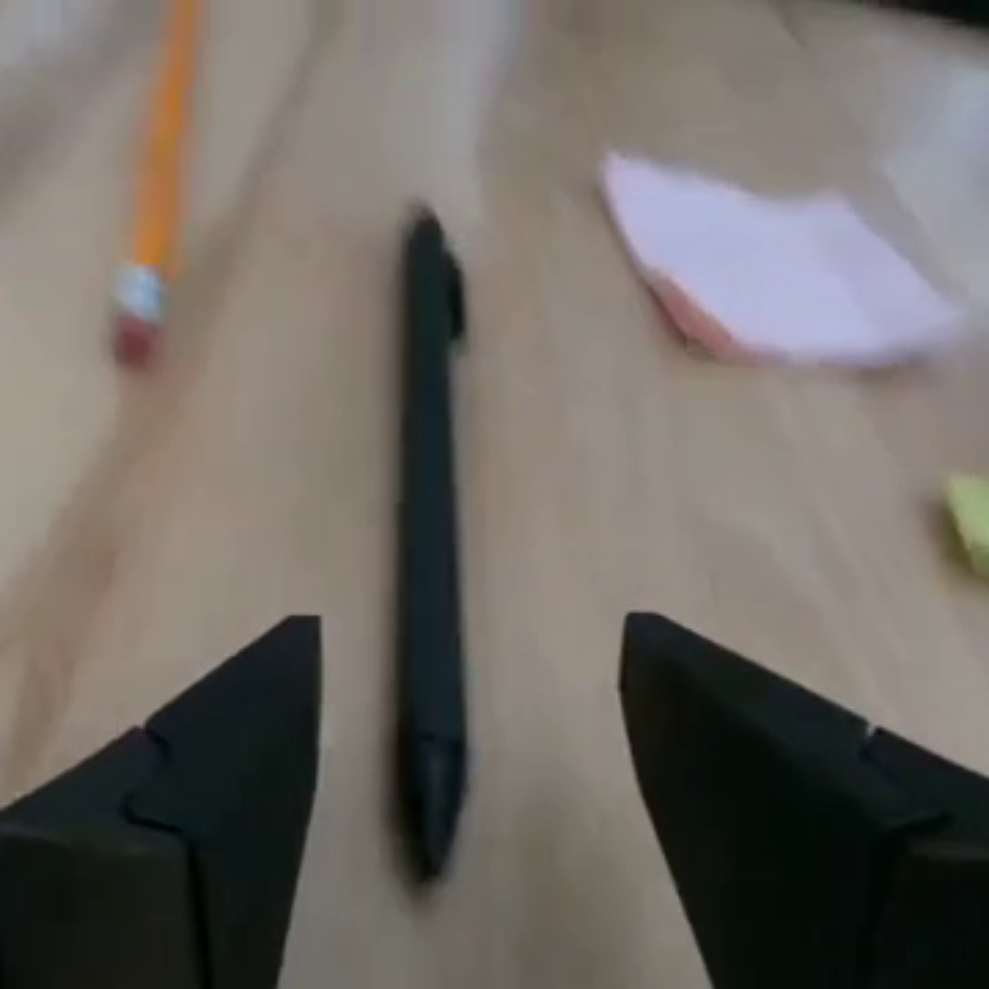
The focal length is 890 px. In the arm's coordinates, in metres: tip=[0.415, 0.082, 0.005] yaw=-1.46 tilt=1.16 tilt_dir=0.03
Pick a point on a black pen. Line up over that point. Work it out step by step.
Black pen: at (429, 537)
Spot straight below the gripper: (452, 690)
Gap right in the picture ≈ -0.002 m
Gap up in the picture ≈ 0.026 m
Picture right, in the arm's axes = (cos(yaw), sin(yaw)) = (cos(-1.46), sin(-1.46)) = (0.111, -0.994)
Picture up, in the arm's axes = (-sin(yaw), cos(yaw)) = (0.994, 0.111)
Move = gap right × picture right + gap up × picture up = -0.002 × (0.111, -0.994) + 0.026 × (0.994, 0.111) = (0.026, 0.005) m
Target = tip + move = (0.415, 0.082) + (0.026, 0.005) = (0.441, 0.087) m
Distance to move = √(0.026² + 0.005²) = 0.026 m
Lined up before moving (within 0.02 m)? 0.026 ≥ 0.02, so no
